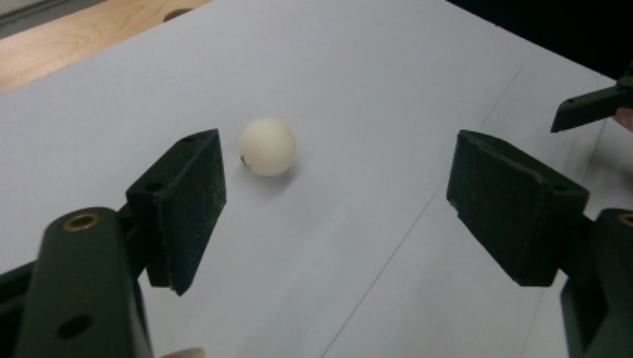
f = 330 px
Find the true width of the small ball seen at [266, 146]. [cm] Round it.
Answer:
4 centimetres
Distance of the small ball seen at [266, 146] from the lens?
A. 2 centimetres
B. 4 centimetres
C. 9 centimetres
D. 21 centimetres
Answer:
D. 21 centimetres
